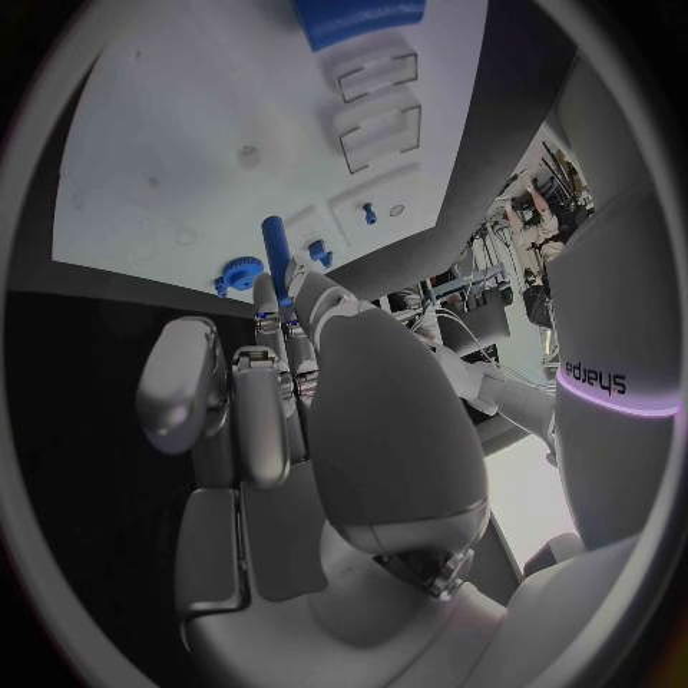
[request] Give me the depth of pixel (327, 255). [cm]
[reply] 28 cm
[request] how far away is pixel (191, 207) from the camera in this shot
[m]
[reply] 0.13 m
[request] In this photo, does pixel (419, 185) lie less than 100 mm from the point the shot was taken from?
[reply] No
